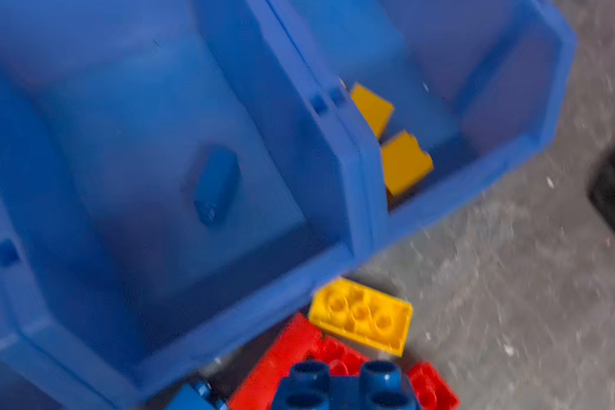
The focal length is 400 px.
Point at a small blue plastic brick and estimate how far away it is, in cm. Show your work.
Position in the image: (217, 182)
Edges: (201, 221), (231, 151)
Size in the image = √((231 − 201)² + (221 − 151)²) = 76 px
Actual size ≈ 4.8 cm
Distance from the camera = focal length × actual size / size in the image = 400 × 4.8 / 76 = 25.3 cm
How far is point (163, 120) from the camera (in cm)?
29.1
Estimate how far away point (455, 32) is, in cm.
28.6
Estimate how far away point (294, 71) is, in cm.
19.3
